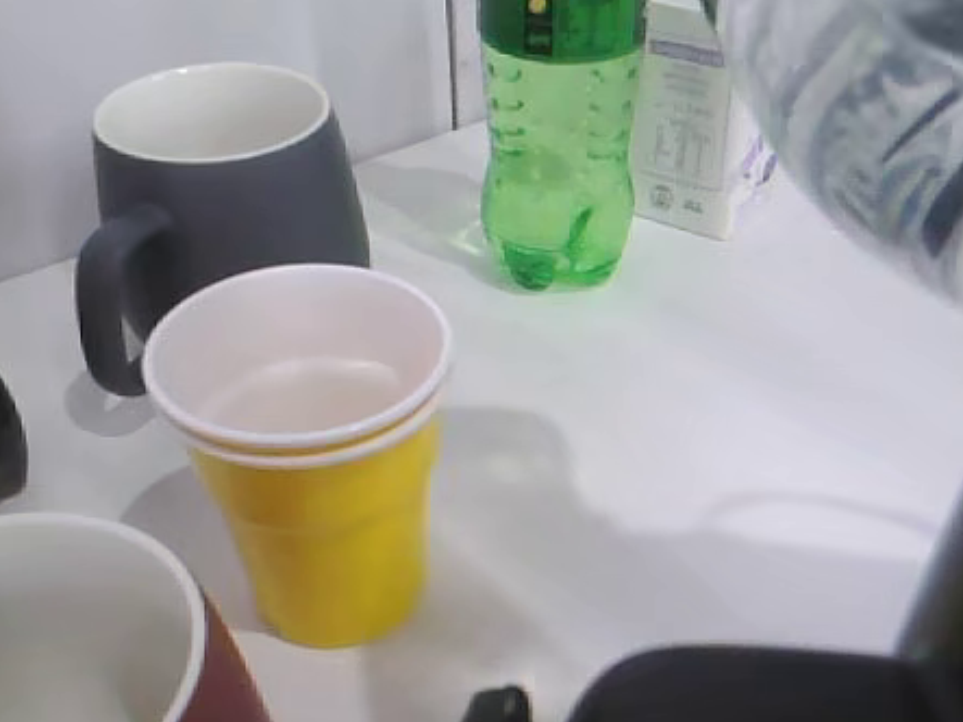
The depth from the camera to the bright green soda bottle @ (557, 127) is 0.399 m.
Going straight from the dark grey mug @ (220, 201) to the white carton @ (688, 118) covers 0.199 m.
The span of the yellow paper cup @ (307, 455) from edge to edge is 0.058 m.
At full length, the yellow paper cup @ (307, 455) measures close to 0.098 m.
